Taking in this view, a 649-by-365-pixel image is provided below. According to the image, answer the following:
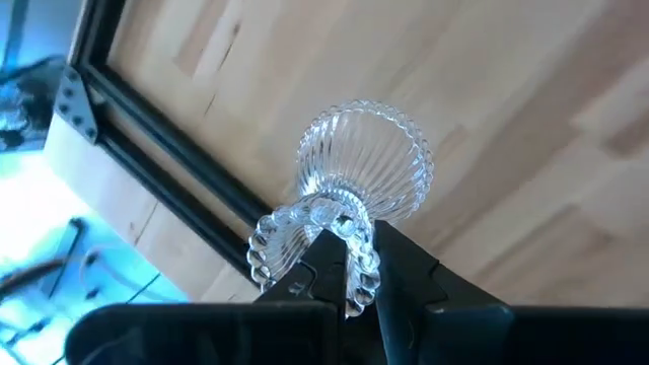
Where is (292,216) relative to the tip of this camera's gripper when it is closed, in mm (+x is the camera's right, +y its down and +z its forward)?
(-23, -8, 10)

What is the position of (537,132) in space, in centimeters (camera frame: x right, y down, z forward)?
(15.4, -3.9, 23.8)

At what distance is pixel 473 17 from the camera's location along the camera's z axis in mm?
229

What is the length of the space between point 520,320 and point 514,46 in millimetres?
247

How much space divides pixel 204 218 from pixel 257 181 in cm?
7.3

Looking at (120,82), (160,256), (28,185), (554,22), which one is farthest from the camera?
(28,185)

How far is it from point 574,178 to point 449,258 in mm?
113

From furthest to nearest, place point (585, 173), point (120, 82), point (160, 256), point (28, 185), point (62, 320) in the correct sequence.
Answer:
point (62, 320), point (28, 185), point (160, 256), point (120, 82), point (585, 173)

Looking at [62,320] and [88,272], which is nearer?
[88,272]

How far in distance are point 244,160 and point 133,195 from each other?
149mm

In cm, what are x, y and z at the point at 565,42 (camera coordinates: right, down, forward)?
(15.9, -9.6, 21.6)

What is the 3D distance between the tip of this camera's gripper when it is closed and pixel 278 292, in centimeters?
5.1

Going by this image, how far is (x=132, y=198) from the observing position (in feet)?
1.22

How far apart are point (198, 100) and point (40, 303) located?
8.375 ft

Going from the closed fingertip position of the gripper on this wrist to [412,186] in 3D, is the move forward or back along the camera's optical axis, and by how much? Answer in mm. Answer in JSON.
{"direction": "forward", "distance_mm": 47}

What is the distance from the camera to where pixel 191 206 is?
1.139 ft

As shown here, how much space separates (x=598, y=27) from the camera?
20.9 centimetres

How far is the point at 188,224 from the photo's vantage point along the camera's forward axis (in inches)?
13.83

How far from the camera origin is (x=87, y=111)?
34.0 cm

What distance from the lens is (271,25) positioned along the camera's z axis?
275mm

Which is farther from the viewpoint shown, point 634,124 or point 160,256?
point 160,256

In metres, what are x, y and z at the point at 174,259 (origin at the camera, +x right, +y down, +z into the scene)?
(-0.179, 0.087, 0.385)

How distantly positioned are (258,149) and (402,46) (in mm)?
158

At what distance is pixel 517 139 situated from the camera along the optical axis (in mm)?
243

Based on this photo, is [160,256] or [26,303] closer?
[160,256]

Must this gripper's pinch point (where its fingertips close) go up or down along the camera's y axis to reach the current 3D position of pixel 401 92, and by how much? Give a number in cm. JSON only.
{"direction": "up", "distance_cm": 9.2}

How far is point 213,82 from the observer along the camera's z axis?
1.016 ft
